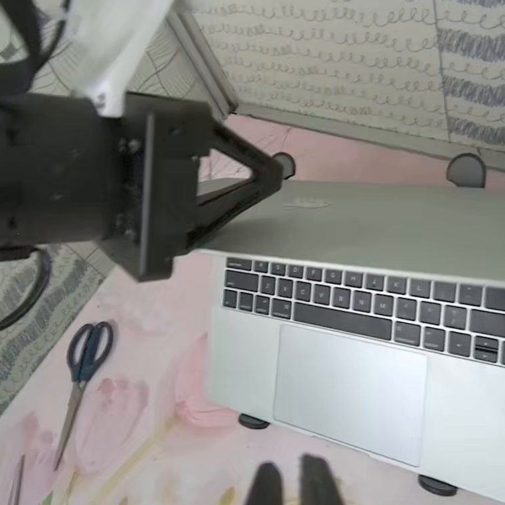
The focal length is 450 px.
To grasp the trackpad, the gripper must open about three inches.
Based on the photo, the length of the trackpad is estimated at five inches.
Relative to the camera, the laptop sits at a depth of fifteen inches.
